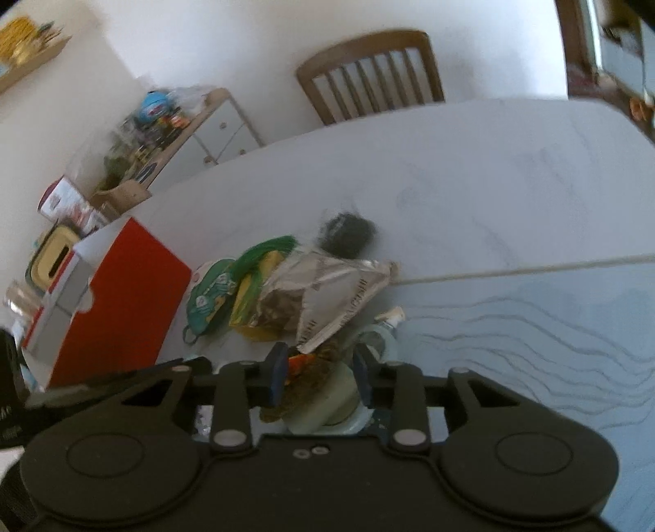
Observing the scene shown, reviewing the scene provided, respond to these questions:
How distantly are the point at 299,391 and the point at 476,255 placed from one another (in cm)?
15.5

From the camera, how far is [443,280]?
0.21m

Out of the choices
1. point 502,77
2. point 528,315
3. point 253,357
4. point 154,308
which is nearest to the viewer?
point 528,315

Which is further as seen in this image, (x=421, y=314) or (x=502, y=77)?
(x=502, y=77)

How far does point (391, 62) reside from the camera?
0.77 meters

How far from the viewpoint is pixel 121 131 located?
0.84 metres

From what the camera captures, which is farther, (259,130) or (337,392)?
(259,130)

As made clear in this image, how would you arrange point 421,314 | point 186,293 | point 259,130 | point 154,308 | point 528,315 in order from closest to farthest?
1. point 528,315
2. point 421,314
3. point 154,308
4. point 186,293
5. point 259,130

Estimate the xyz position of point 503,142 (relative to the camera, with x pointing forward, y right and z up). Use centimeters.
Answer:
(25.6, 19.1, 14.4)

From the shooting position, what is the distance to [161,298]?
308 millimetres

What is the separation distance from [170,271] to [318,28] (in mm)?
932

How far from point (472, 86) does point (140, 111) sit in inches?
49.22

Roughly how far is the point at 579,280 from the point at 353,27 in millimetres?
1000

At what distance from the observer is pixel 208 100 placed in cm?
96.5

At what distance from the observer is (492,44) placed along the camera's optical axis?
65.2 centimetres

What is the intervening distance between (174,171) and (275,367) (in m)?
0.85

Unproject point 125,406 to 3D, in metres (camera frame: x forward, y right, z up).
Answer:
(0.060, -0.049, -0.032)

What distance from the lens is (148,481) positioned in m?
0.04

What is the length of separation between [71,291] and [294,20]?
99.5cm

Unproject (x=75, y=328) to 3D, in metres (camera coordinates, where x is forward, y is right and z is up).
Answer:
(0.212, -0.229, -0.045)

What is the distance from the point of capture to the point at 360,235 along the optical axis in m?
0.24

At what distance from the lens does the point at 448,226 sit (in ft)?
0.76

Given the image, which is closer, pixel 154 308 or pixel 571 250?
pixel 571 250
